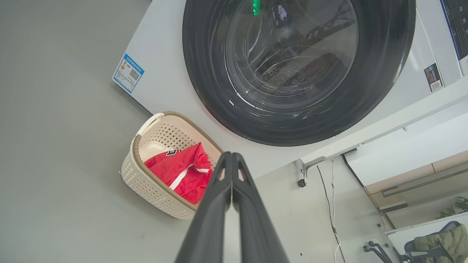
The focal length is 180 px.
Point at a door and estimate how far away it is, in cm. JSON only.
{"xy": [299, 120], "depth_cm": 46.3}
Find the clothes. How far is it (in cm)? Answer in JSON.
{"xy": [182, 171], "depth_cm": 47.9}
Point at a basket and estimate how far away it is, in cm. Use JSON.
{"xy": [153, 186], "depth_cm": 38.8}
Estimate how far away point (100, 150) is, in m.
0.45
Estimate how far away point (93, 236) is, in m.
0.36
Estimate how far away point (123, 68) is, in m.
0.50
